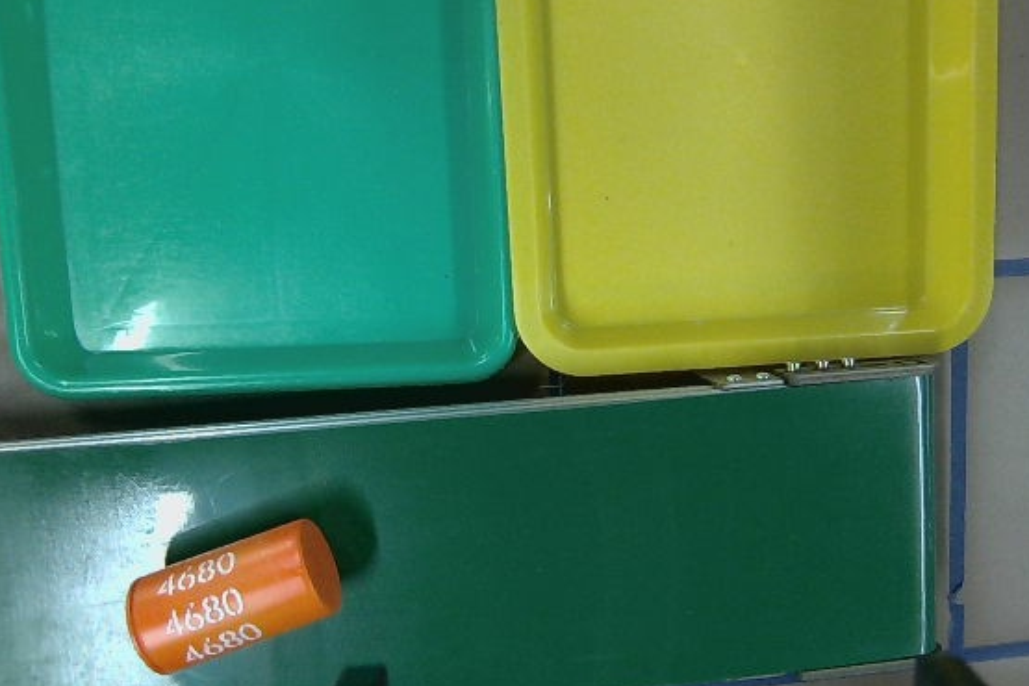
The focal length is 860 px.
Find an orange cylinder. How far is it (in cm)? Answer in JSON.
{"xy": [217, 601], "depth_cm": 38.6}
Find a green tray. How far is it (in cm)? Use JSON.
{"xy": [247, 164], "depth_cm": 44.7}
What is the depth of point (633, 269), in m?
0.476
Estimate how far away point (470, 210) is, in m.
0.461
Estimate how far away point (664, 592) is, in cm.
42.9
